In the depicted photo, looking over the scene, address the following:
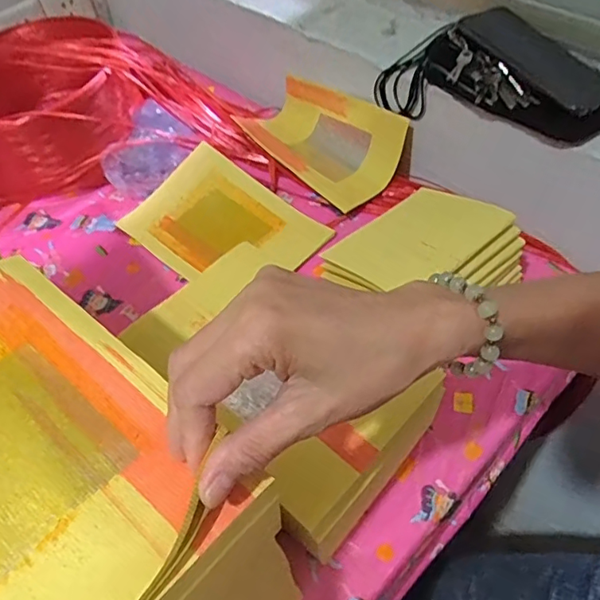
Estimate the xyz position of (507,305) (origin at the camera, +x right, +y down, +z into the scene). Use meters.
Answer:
(0.103, 0.003, 0.275)

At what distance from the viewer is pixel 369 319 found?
0.24 m

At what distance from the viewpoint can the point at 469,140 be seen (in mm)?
641

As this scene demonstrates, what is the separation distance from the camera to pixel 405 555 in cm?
45.6

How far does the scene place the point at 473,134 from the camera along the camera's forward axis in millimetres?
626

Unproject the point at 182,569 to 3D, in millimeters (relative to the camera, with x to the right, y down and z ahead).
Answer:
(-50, 115, 237)

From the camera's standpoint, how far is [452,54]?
1.992 ft

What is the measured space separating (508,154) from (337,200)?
0.666 feet

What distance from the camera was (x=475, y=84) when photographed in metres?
0.58

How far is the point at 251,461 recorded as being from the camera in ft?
0.77

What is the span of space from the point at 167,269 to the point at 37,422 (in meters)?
0.40

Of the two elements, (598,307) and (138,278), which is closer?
(598,307)

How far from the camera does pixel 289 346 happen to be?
0.23m

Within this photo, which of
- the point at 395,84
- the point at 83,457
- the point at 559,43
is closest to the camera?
the point at 83,457

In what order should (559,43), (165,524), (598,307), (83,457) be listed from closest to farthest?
1. (165,524)
2. (83,457)
3. (598,307)
4. (559,43)

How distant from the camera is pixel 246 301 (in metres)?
0.23

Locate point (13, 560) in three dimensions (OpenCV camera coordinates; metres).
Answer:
(-0.125, 0.114, 0.243)

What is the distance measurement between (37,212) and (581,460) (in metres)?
0.84

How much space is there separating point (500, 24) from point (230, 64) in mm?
459

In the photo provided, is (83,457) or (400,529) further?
(400,529)

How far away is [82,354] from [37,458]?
0.204 ft

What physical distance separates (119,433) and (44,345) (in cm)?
7.8

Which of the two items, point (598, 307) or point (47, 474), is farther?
point (598, 307)
